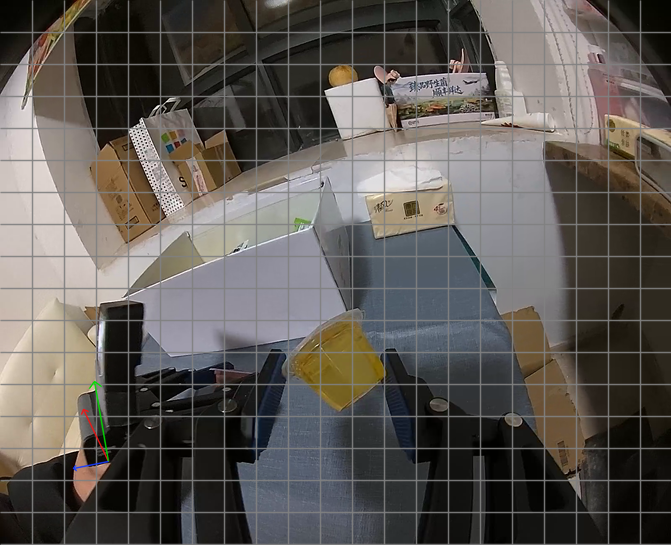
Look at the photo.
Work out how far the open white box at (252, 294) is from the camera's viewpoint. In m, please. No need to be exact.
0.25 metres
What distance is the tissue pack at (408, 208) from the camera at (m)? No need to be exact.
0.36 metres
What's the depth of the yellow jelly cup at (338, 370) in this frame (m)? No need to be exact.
0.10 metres
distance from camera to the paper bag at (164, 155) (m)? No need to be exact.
0.69 metres
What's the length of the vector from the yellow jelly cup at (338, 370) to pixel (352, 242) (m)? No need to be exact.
0.34 metres
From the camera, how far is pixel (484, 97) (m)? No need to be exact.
0.48 metres
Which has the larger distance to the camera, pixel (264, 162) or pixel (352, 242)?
Pixel (264, 162)
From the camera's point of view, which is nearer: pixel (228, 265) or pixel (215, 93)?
Pixel (228, 265)
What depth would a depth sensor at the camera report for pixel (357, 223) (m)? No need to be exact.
0.48 metres
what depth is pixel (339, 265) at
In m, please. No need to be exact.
0.27 metres
